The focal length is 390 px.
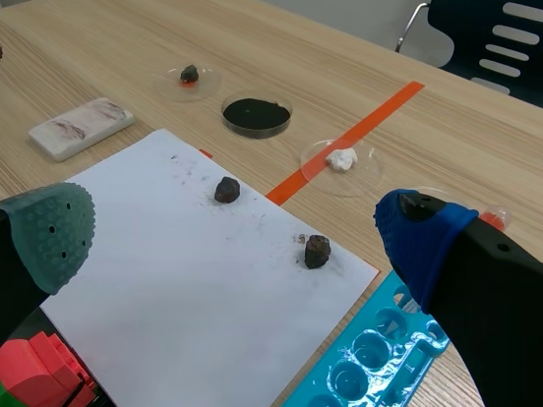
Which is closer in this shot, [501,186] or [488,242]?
[488,242]

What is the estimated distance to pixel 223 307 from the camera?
313 mm

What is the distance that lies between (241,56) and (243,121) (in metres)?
0.173

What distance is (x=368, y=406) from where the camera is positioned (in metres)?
0.200

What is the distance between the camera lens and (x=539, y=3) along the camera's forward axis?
36.23 inches

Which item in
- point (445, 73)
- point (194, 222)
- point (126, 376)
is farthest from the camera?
point (445, 73)

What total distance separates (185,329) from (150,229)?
0.107 meters

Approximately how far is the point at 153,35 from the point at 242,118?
0.276 m

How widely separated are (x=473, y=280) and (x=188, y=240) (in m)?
0.297

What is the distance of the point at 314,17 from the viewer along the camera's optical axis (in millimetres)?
1269

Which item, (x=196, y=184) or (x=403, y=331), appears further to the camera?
(x=196, y=184)

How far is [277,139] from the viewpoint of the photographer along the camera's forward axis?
0.458 m

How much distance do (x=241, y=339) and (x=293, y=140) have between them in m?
0.247

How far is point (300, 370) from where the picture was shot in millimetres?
283

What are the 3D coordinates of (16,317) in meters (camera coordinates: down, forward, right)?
(0.026, 0.088, -0.058)

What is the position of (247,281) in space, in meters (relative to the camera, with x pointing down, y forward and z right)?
(0.066, 0.329, -0.020)

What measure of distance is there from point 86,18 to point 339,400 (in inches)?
28.51

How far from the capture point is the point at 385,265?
0.346 meters

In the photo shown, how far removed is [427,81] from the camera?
56.3 cm

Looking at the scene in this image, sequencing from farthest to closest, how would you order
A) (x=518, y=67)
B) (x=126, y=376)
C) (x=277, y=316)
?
1. (x=518, y=67)
2. (x=277, y=316)
3. (x=126, y=376)

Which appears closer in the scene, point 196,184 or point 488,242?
point 488,242

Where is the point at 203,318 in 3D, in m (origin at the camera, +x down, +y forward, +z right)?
(0.090, 0.306, -0.054)

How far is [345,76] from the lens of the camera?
1.847ft
